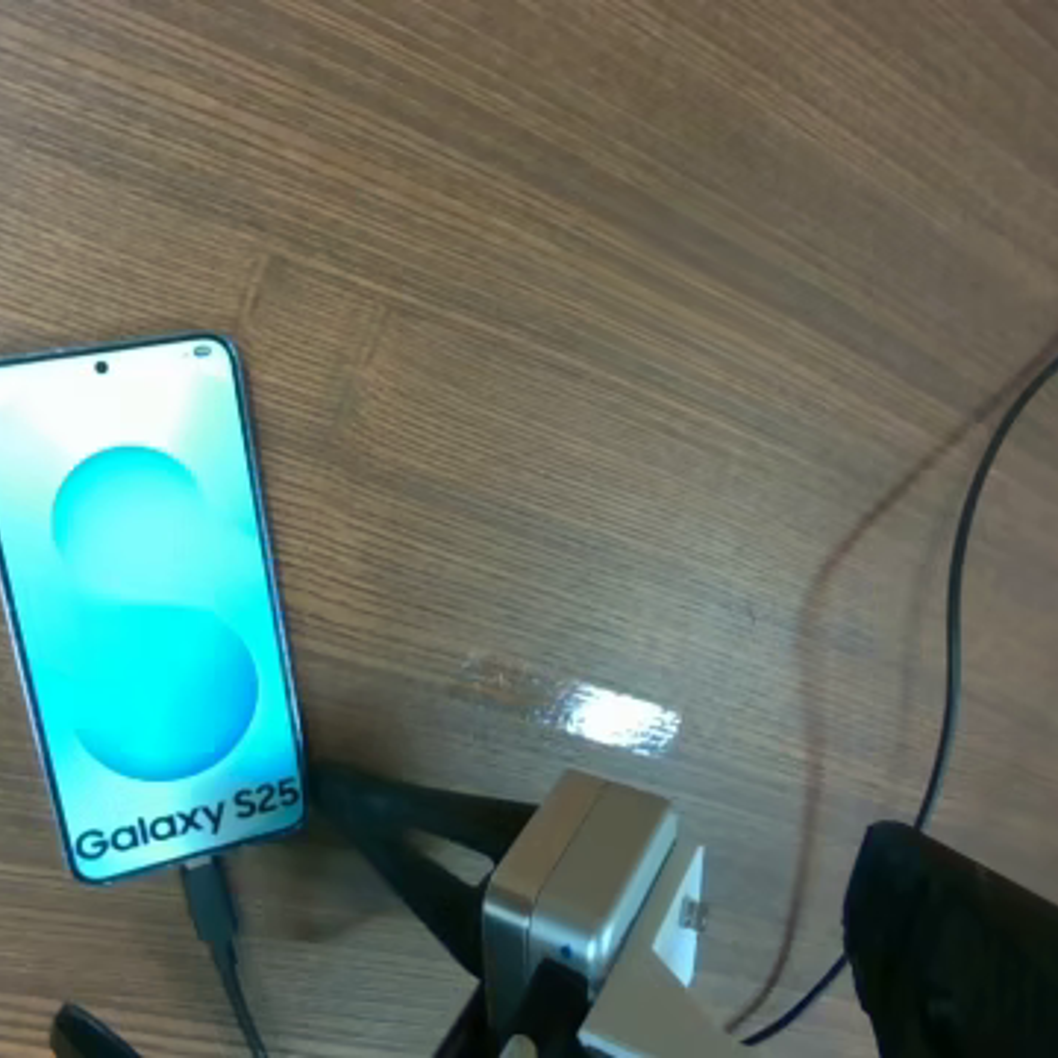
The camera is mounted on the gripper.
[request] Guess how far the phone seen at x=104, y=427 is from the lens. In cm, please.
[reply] Maybe 24.6 centimeters.
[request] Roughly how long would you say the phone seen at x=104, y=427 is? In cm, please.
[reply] My estimate is 14.4 centimeters.
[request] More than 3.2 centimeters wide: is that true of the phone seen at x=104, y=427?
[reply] Yep.
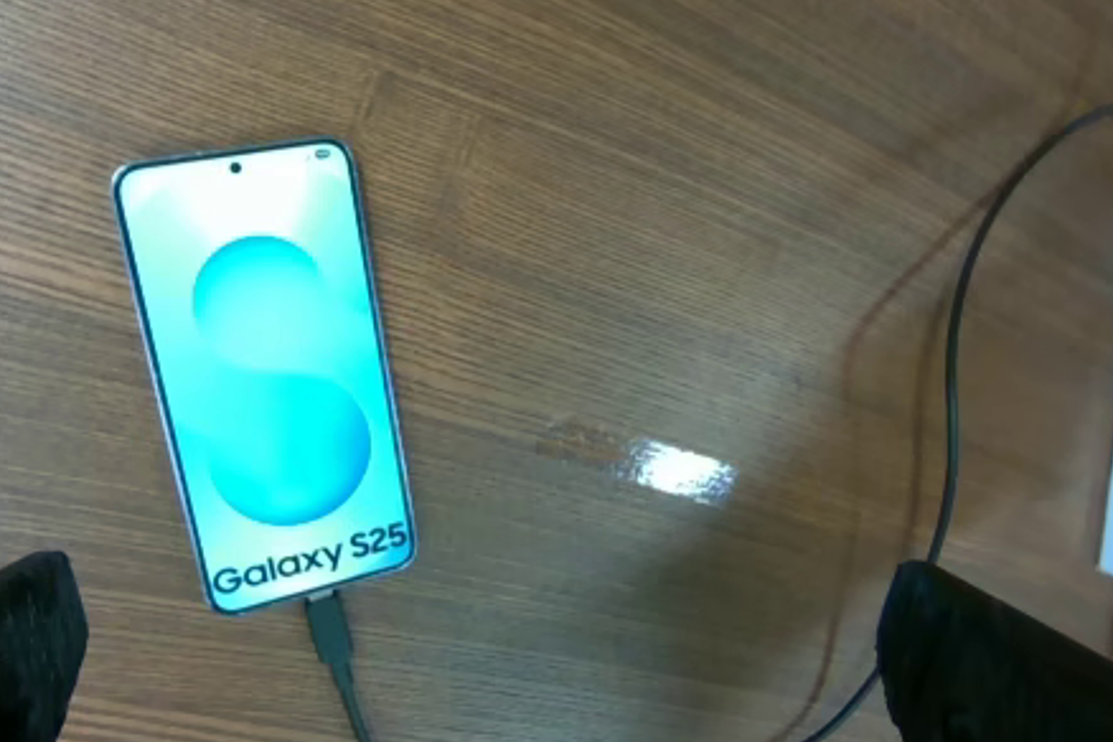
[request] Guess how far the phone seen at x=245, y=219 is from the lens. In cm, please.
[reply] Maybe 24.7 centimeters.
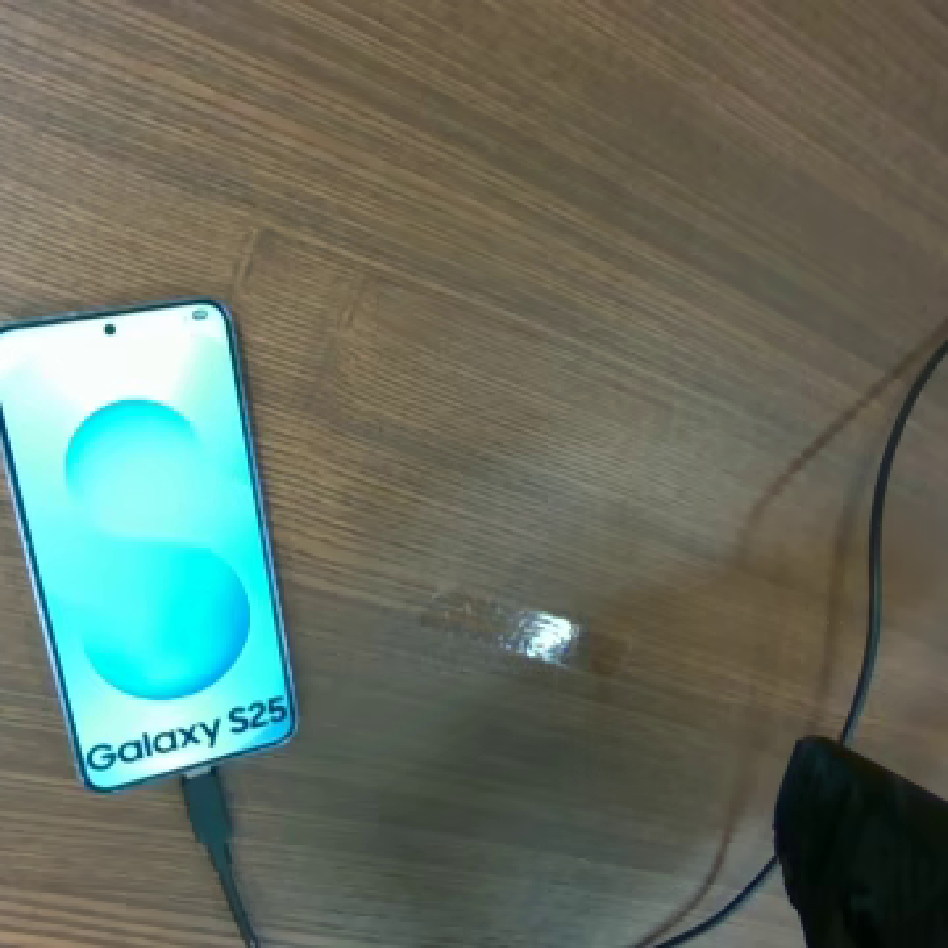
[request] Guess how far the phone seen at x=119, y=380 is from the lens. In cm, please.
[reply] Maybe 24.7 centimeters.
